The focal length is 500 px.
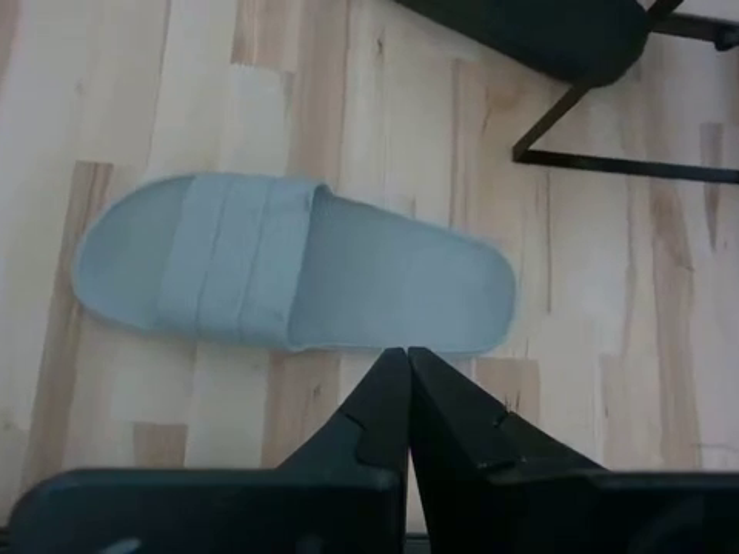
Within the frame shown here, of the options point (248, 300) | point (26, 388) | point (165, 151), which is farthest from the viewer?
point (165, 151)

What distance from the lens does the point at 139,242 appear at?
28.3 cm

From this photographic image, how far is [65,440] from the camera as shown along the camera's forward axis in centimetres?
27.8

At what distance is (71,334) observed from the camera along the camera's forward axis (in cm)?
28.9

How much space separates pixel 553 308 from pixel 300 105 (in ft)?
0.719

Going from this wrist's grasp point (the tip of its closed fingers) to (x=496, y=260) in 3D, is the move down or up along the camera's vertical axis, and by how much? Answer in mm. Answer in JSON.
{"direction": "up", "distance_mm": 29}

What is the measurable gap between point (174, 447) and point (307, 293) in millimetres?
119

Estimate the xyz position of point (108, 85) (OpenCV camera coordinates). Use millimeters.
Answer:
(-170, -125, 320)

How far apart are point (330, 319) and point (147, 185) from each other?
133 millimetres

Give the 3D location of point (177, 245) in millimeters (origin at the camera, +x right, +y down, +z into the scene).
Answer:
(-101, -17, 260)

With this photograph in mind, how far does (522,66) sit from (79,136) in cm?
31.0

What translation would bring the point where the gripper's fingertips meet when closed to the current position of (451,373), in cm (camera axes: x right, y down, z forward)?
(0.7, -0.2, -1.9)

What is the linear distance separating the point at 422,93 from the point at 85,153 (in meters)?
0.227

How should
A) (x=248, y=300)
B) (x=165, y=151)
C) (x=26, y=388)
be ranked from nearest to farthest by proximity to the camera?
(x=248, y=300) < (x=26, y=388) < (x=165, y=151)

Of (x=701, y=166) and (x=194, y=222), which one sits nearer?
(x=194, y=222)

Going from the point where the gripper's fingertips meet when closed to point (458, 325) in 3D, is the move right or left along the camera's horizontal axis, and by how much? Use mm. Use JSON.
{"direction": "right", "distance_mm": 46}

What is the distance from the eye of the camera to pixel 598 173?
0.364 m

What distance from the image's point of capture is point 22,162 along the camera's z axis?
302mm

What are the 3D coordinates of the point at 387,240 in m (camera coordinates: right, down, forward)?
(0.011, -0.022, 0.306)

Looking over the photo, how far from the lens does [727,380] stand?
34.9cm

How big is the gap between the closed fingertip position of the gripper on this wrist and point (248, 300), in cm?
15.5

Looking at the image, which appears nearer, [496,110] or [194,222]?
[194,222]

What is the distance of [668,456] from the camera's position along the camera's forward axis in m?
0.332

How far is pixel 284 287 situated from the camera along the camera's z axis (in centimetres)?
24.9

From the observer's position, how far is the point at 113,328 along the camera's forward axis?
29.3 centimetres

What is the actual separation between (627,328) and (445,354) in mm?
136

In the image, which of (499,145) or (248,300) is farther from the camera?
(499,145)
